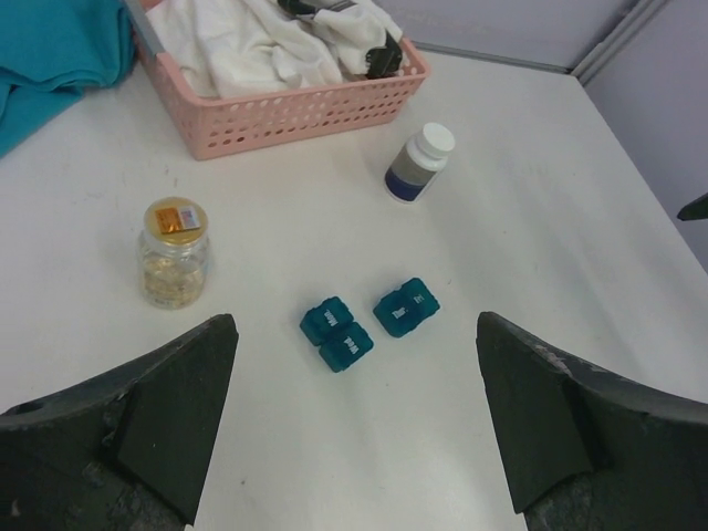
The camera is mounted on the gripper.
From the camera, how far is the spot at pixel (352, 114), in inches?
19.5 in.

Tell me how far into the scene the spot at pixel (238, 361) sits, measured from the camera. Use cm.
34.9 cm.

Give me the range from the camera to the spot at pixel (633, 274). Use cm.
61.2 cm.

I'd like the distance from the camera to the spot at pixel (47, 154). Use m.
0.368 m.

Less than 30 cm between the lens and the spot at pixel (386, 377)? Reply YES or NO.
NO.

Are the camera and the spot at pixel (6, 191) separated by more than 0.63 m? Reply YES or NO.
NO.

